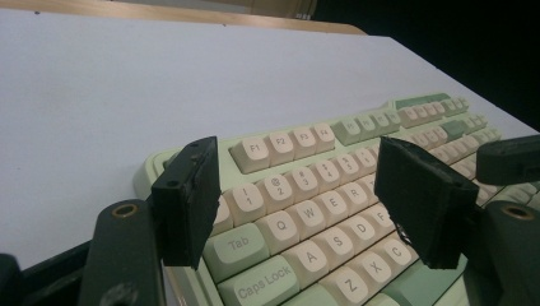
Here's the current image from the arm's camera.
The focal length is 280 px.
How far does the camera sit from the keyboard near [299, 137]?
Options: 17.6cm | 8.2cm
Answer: 17.6cm
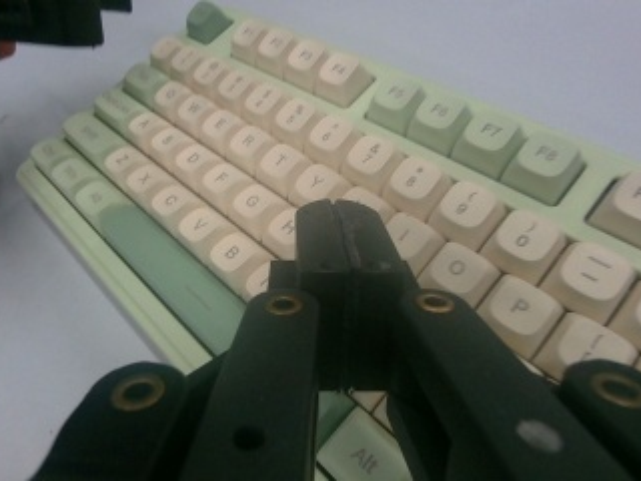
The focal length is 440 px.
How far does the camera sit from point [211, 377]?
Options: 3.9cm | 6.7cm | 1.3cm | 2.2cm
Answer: 6.7cm
